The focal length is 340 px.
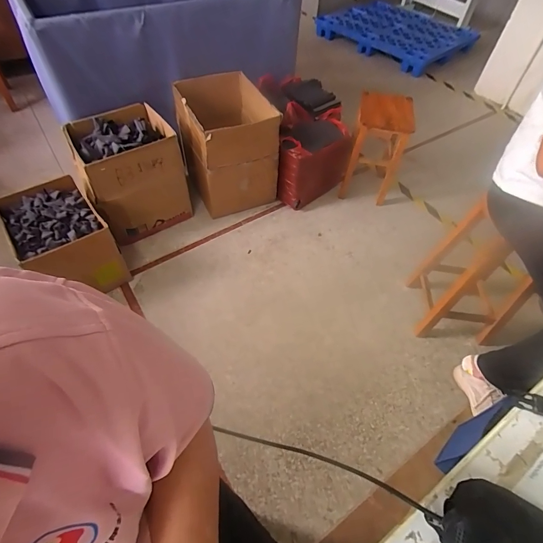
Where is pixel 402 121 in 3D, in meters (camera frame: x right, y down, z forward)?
(0.585, -0.672, 1.526)

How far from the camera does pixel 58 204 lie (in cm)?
137.8

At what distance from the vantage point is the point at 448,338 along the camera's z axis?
1393 mm

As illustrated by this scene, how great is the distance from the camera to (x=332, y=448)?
3.650ft

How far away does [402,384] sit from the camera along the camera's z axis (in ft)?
4.09

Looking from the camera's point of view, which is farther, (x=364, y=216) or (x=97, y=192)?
(x=364, y=216)

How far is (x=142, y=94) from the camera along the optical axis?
158.7cm

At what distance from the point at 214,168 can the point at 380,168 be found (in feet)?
2.99

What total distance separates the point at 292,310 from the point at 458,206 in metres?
1.12

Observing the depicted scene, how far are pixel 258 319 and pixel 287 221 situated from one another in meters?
0.59

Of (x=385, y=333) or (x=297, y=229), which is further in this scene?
(x=297, y=229)

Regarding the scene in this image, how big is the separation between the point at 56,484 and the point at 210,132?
1446 millimetres

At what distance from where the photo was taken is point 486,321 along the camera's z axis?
1.29m

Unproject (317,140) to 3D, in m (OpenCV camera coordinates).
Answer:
(0.241, -0.684, 1.773)

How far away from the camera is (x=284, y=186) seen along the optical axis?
175.0 centimetres

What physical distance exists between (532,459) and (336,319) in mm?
1051

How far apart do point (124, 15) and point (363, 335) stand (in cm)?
169.6

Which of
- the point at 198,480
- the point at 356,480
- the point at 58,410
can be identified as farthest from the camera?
the point at 356,480

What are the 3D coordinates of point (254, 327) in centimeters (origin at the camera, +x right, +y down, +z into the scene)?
(-7.0, 23.5, 143.2)

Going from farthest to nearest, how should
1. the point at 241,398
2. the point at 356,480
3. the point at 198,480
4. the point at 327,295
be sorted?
the point at 327,295 → the point at 241,398 → the point at 356,480 → the point at 198,480

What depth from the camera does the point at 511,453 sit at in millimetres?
440

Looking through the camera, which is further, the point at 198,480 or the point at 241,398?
the point at 241,398

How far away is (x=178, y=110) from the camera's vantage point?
1.64 metres
